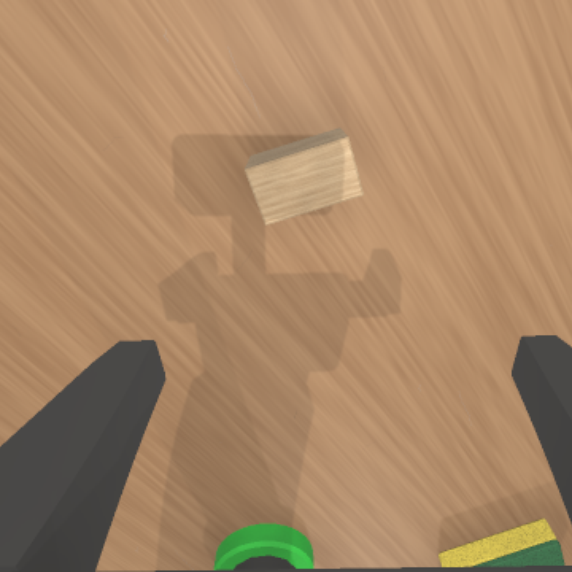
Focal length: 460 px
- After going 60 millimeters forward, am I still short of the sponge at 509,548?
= Yep.
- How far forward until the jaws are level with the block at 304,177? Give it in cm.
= 15.0
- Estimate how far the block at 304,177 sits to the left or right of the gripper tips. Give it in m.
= left by 0.017
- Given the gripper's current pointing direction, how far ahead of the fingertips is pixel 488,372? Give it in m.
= 0.182
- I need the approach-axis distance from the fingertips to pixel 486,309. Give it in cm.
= 19.0
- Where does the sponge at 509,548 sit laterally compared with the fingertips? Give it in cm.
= right by 16.0
